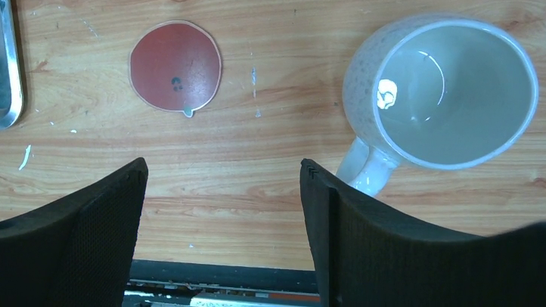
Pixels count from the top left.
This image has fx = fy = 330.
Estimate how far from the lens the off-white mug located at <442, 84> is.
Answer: 9.5 in
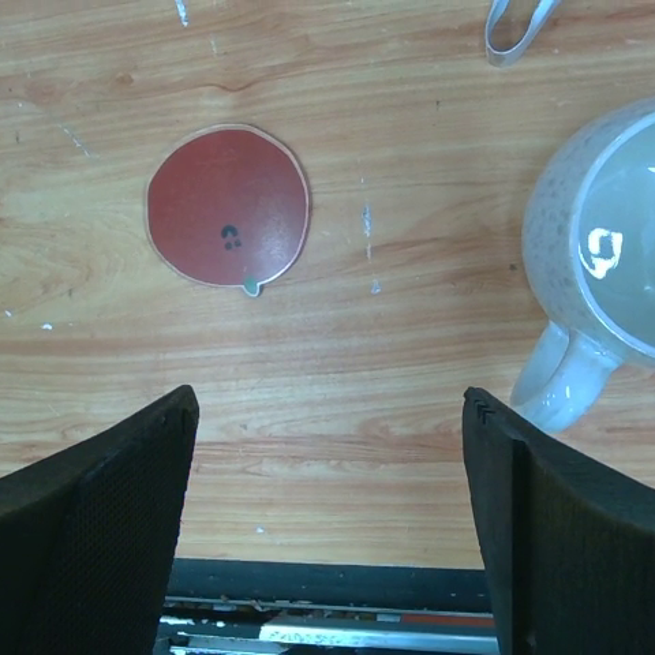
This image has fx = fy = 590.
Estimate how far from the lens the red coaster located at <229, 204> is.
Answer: 11.5 in
